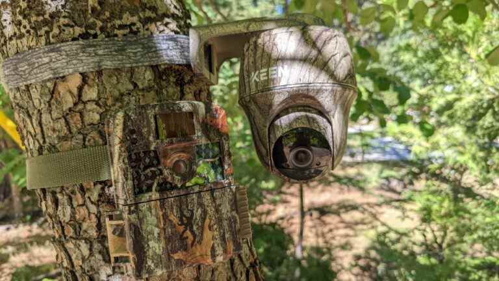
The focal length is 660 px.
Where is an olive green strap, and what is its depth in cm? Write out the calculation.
Location: (68, 168)
Opposite edges: (26, 174), (109, 161)
Span in the image = sqrt((109 - 26)^2 + (174 - 161)^2) = 84 px
Actual span ≈ 6.6 cm
Depth = focal length * actual span / span in the image = 660 * 6.6 / 84 = 51.9 cm
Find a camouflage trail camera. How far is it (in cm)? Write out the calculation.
Location: (173, 188)
Opposite edges: (169, 103), (177, 269)
Span in the image = sqrt((177 - 169)^2 + (269 - 103)^2) = 166 px
Actual span ≈ 12.4 cm
Depth = focal length * actual span / span in the image = 660 * 12.4 / 166 = 49.3 cm
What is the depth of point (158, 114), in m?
0.483
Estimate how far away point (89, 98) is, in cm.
52.7
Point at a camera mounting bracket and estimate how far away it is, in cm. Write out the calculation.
Location: (233, 41)
Opposite edges: (190, 56), (319, 17)
Span in the image = sqrt((319 - 190)^2 + (56 - 17)^2) = 135 px
Actual span ≈ 11.2 cm
Depth = focal length * actual span / span in the image = 660 * 11.2 / 135 = 54.8 cm
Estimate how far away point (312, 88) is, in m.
0.514
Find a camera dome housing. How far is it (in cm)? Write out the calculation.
Location: (297, 98)
Opposite edges: (295, 26), (301, 180)
Span in the image = sqrt((301 - 295)^2 + (180 - 26)^2) = 154 px
Actual span ≈ 12.1 cm
Depth = focal length * actual span / span in the image = 660 * 12.1 / 154 = 51.9 cm
